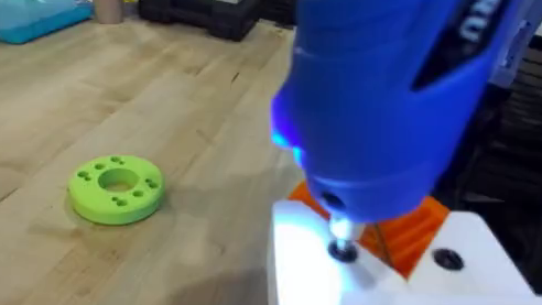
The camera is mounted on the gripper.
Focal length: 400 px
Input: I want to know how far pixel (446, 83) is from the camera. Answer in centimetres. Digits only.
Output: 9.3
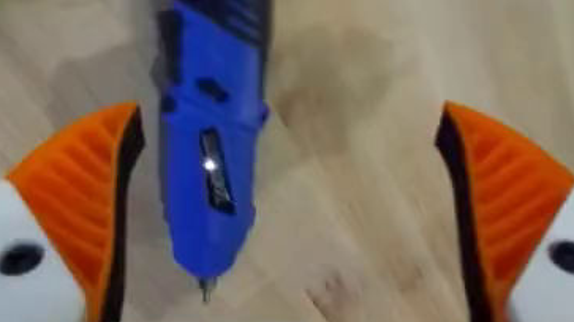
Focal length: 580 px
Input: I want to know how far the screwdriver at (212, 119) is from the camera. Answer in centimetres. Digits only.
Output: 23.0
